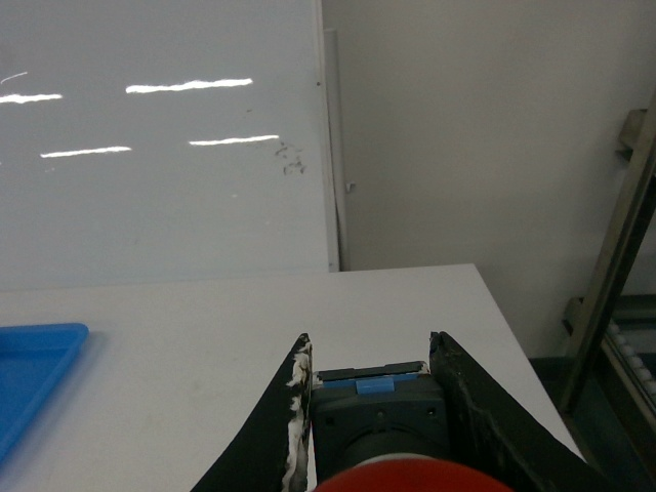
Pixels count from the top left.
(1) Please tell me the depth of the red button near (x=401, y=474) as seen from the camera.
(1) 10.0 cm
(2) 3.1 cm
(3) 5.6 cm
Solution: (3)
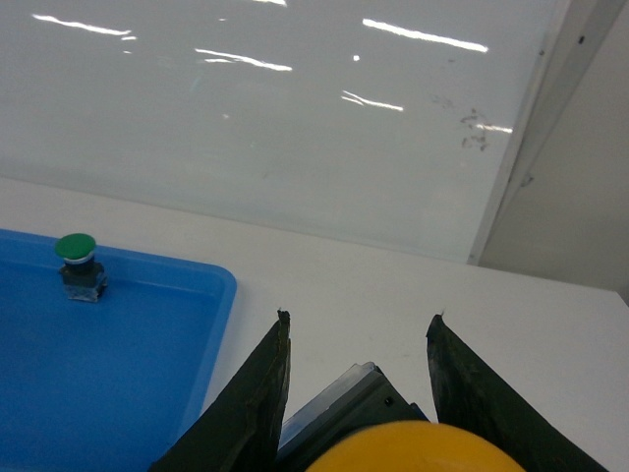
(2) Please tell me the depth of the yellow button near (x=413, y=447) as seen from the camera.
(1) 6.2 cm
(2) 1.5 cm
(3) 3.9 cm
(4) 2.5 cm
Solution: (1)
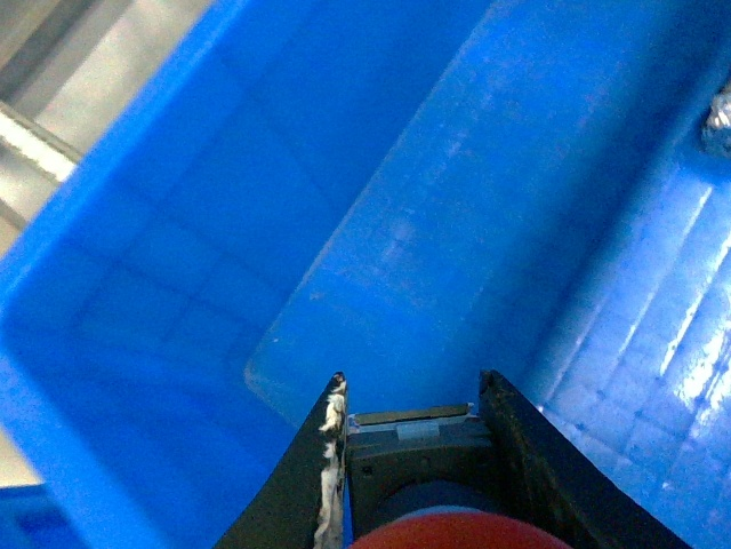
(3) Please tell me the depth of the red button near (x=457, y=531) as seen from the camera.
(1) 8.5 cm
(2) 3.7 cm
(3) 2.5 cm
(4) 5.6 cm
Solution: (4)
